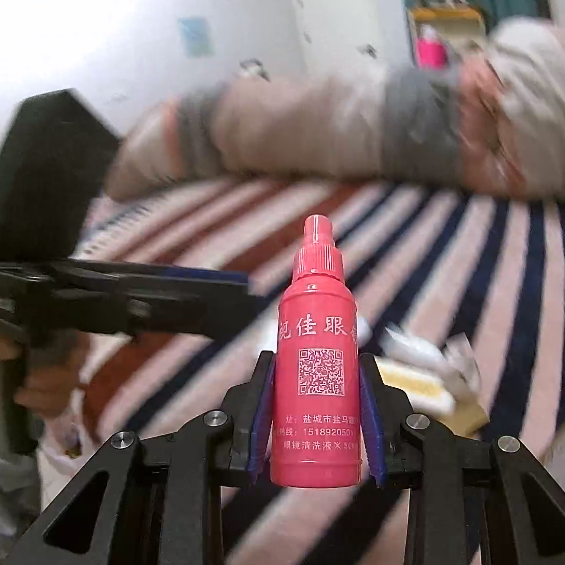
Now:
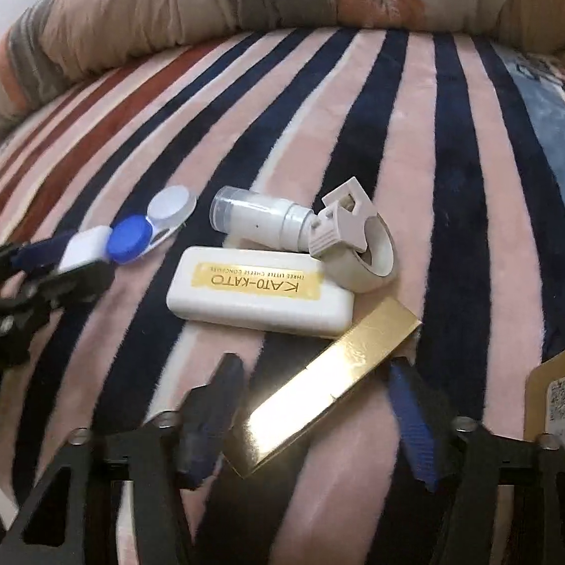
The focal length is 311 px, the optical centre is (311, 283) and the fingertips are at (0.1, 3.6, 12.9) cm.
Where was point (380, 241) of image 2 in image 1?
[473, 373]
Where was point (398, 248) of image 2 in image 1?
[482, 378]
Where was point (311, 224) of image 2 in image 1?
[439, 357]
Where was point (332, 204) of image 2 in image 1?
[450, 347]
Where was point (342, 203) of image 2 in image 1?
[459, 350]
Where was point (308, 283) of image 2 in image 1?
[435, 389]
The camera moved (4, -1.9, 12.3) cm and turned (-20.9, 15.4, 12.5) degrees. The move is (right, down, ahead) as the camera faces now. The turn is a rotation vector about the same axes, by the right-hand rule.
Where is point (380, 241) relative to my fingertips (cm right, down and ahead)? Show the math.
Same point in image 1: (473, 373)
Lens distortion: too large to triangulate
Depth ≈ 13.5 cm
Right of the camera = (x − centre x) × depth ÷ focal length = (380 − 311) × 13.5 ÷ 311 = 3.0 cm
Down from the camera = (y − centre y) × depth ÷ focal length = (241 − 283) × 13.5 ÷ 311 = -1.8 cm
Offset = (right, down, depth) − fingertips = (3.0, -1.8, 13.5) − (0.1, 3.6, 12.9) = (2.9, -5.4, 0.6) cm
Would closing now pinch that exact spot? no
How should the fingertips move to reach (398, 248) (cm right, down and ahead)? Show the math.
Same point in image 1: (482, 378)
Lens distortion: too large to triangulate
Depth ≈ 14.5 cm
Right of the camera ≈ 4.2 cm
Down from the camera ≈ -1.7 cm
Offset = (right, down, depth) − fingertips = (4.2, -1.7, 14.5) − (0.1, 3.6, 12.9) = (4.1, -5.3, 1.6) cm
Would closing now pinch that exact spot? no
